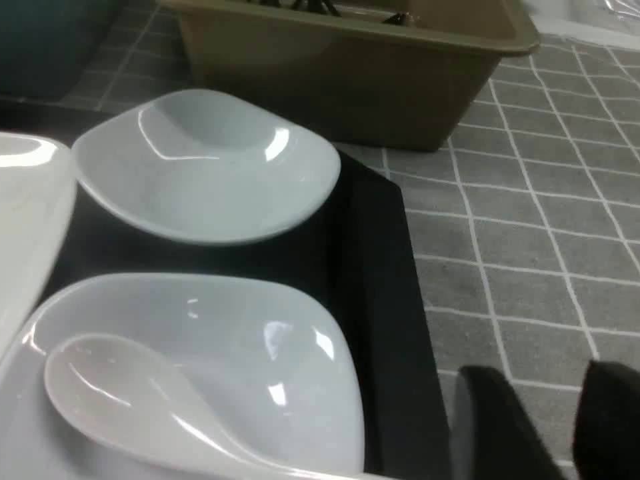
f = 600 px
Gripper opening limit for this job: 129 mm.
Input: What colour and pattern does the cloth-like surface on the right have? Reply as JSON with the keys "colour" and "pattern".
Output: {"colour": "grey", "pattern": "white grid lines"}
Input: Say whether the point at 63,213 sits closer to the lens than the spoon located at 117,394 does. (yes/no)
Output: no
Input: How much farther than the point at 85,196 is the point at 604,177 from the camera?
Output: about 9.7 cm
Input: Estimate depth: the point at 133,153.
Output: about 34.1 cm
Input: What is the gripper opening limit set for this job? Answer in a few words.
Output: 129 mm
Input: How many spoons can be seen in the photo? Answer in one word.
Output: One
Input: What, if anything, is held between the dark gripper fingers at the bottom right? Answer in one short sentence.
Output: The gripper is not holding anything.
